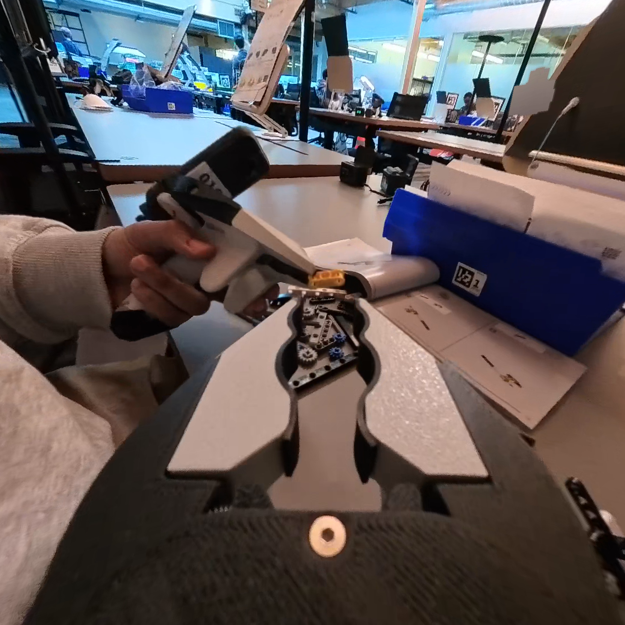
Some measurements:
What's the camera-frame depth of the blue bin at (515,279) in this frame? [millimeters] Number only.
314

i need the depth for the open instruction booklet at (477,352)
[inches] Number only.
11.3

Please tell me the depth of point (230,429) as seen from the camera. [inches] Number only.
2.8

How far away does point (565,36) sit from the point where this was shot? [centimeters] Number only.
466.2

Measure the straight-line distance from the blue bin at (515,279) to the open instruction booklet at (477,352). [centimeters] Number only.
9.7

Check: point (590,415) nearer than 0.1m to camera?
No

